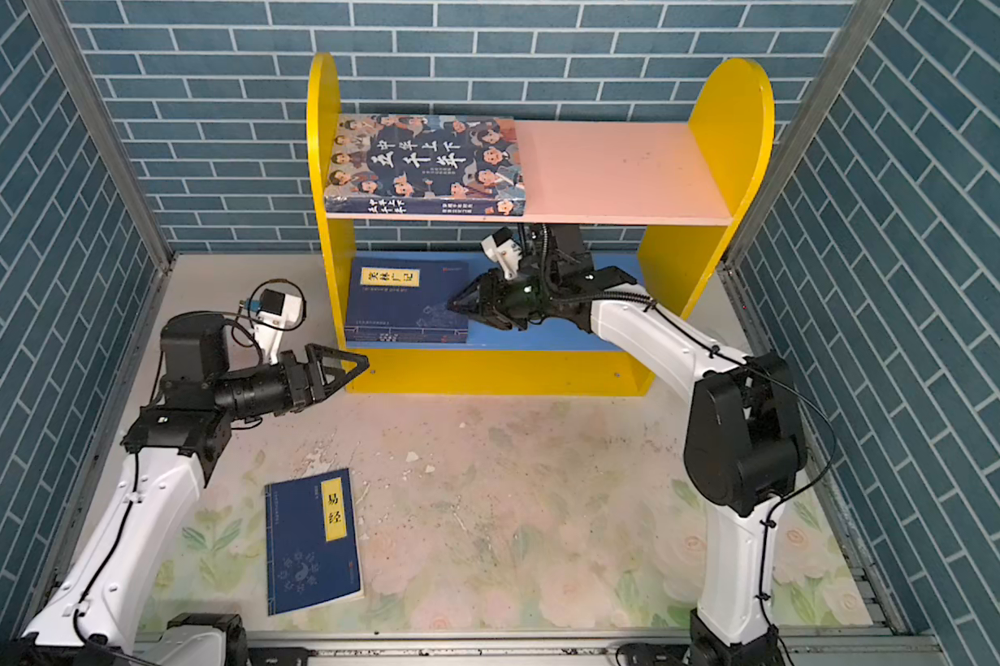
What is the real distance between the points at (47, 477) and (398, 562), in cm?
54.6
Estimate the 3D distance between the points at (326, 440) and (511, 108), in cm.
64.0
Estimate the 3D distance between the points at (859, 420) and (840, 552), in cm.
19.9
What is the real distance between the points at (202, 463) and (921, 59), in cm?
103.8
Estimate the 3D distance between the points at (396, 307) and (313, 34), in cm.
44.7
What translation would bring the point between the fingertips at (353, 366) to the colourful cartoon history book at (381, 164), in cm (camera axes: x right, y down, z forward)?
3.6, -25.1, -1.9
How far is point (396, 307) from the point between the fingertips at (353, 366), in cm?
19.7
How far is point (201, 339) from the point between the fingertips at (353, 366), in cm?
20.6
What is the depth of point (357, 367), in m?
0.711
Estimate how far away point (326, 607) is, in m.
0.804
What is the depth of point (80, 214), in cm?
100.1
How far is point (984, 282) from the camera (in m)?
0.707
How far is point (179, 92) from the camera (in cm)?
100.9
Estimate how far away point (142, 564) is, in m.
0.472
